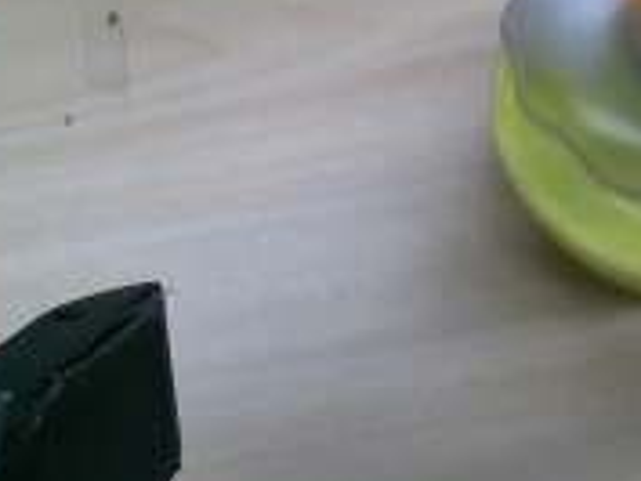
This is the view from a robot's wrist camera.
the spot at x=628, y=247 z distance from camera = 14.0 centimeters
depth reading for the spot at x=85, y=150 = 20.4 centimeters
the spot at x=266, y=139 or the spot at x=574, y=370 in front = the spot at x=574, y=370
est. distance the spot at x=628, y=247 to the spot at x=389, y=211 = 6.5 centimeters
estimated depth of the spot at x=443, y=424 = 16.7 centimeters
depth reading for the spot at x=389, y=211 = 19.0 centimeters
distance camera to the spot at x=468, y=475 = 16.2 centimeters
